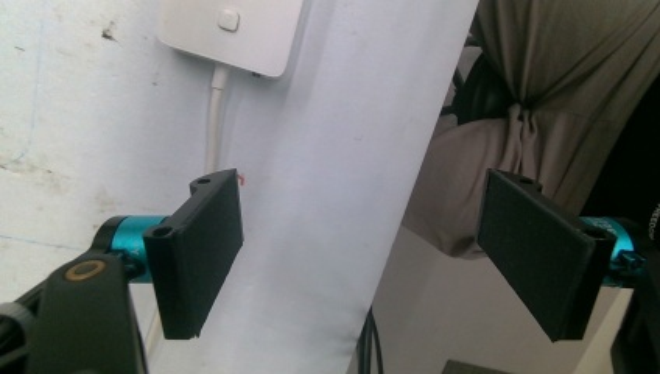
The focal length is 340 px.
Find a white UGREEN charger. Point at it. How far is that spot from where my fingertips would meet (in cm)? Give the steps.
Where the fingertips would meet: pixel (360, 206), depth ≈ 11.2 cm
White UGREEN charger: pixel (234, 31), depth ≈ 21.9 cm
Ahead = object depth − fingertip depth = 21.9 − 11.2 = 10.7 cm
Right of the fingertips ≈ -7.2 cm
Down from the fingertips ≈ -10.7 cm
Total distance = √(ahead² + right² + down²) = √(10.7² + (-7.2)² + (-10.7)²) = 16.8 cm
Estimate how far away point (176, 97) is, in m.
0.251
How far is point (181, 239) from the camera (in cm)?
7.1
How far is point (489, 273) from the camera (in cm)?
107.9
